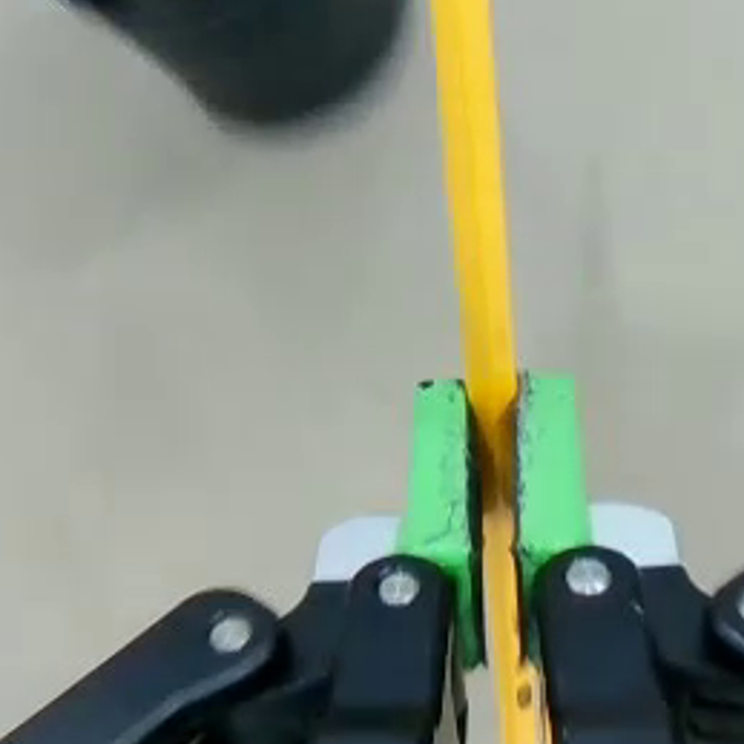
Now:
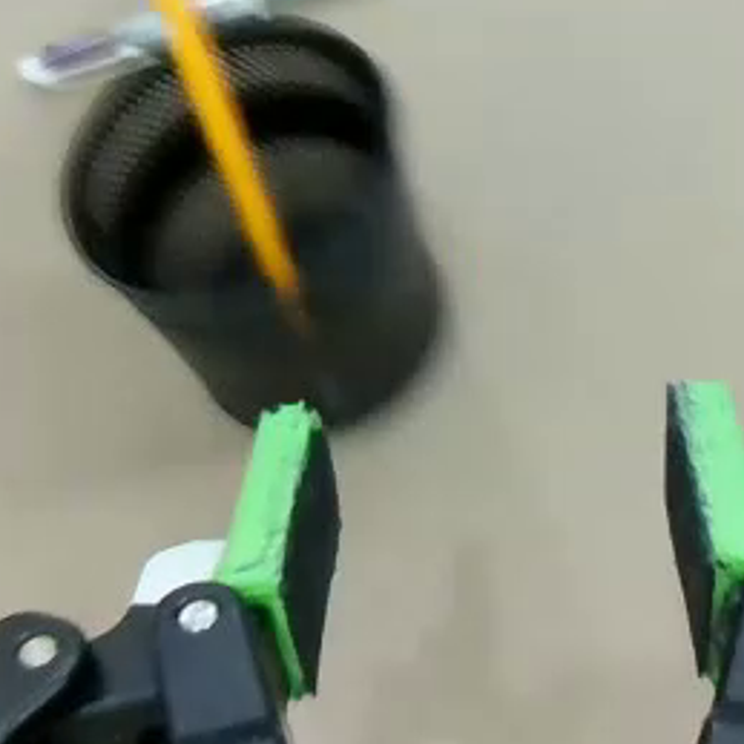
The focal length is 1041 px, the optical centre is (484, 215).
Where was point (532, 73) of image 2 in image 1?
out of view
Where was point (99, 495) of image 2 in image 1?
[117, 222]
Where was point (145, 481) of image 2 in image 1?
[156, 196]
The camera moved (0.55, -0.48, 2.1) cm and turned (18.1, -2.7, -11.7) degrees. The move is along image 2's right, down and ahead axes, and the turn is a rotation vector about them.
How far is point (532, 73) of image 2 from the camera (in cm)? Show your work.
Match in image 1: out of view, so can't triangulate
Depth by eye ~ 36.3 cm
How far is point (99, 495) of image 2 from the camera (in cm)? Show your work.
Match in image 1: (117, 222)
Lens distortion: too large to triangulate
Depth by eye ~ 29.9 cm
